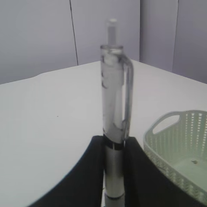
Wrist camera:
Based on this photo, what's the distance between the pen located at 114,85 and the basket located at 196,146? Answer: 0.341 m
Estimate depth: the basket located at 196,146. Answer: 0.381 m
Please compute the straight-line distance between the spot at 182,50 and the spot at 88,35. Answer: 0.454 m
What's the straight distance from the spot at 55,105 over to the spot at 154,198? Answer: 0.554 m
